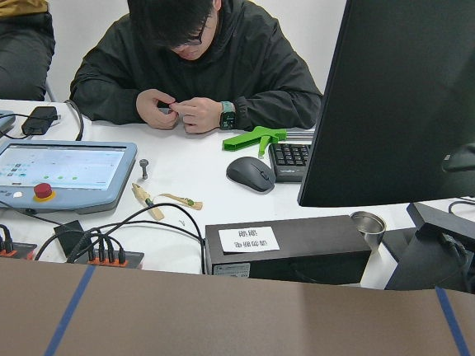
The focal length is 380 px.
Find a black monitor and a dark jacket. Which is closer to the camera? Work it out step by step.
Black monitor: pixel (393, 142), depth ≈ 44.4 cm
Dark jacket: pixel (250, 67), depth ≈ 98.8 cm
Compare the depths: 44.4 < 98.8
Answer: black monitor
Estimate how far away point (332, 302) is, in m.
0.42
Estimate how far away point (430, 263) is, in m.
0.55
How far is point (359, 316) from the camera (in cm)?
40.2
